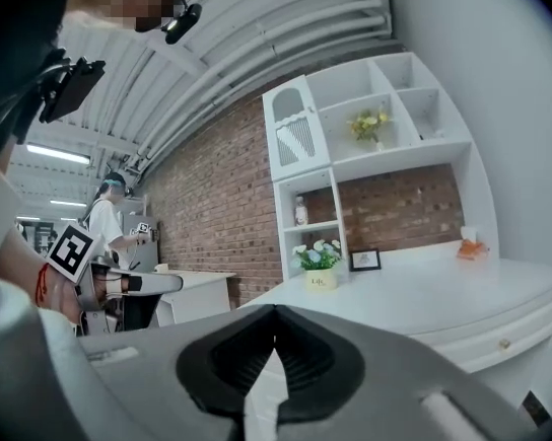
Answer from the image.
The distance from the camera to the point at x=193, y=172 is 166 centimetres.
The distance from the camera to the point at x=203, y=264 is 144 centimetres.
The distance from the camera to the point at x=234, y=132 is 140 centimetres.
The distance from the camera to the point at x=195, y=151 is 170 centimetres.
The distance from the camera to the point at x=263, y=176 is 119 centimetres.
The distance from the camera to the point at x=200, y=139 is 168 centimetres.
